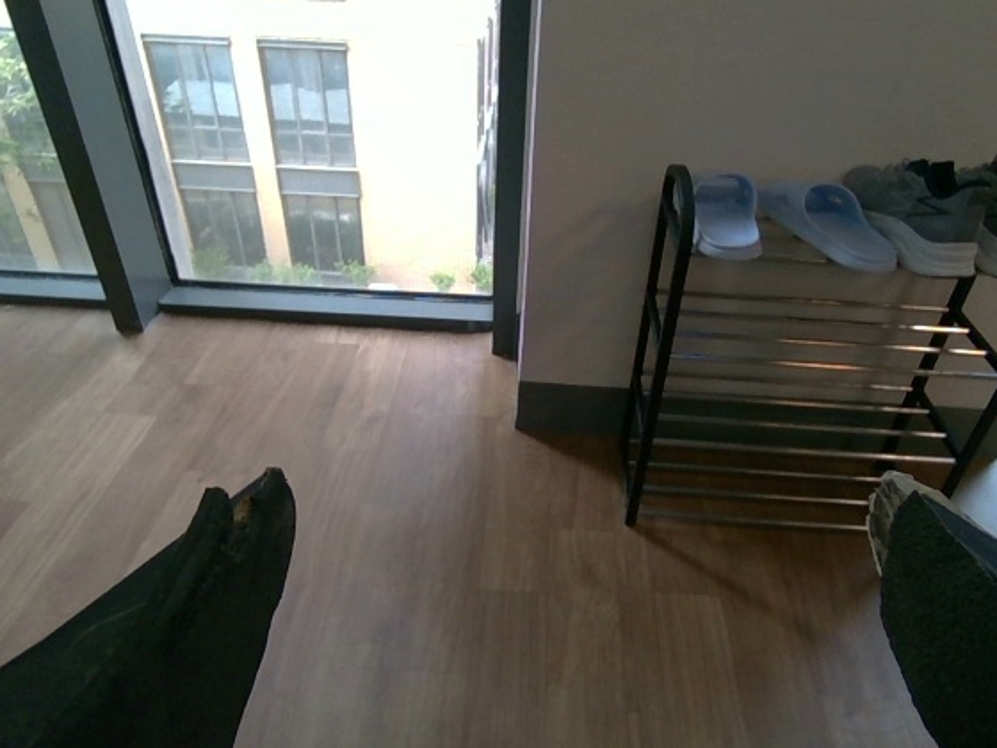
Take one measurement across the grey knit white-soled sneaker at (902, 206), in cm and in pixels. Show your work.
Actual size ~ 16.1 cm
Edges: (847, 187), (976, 232)
Size in the image = sqrt((976 - 847)**2 + (232 - 187)**2) = 137 px
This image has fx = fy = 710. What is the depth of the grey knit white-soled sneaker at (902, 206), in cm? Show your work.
Distance = focal length * actual size / size in the image = 710 * 16.1 / 137 = 83.4 cm
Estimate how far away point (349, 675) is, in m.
0.88
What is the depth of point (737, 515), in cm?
109.1
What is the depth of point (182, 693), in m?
0.07
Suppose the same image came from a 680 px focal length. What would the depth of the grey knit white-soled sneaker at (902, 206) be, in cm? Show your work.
Distance = focal length * actual size / size in the image = 680 * 16.1 / 137 = 79.9 cm
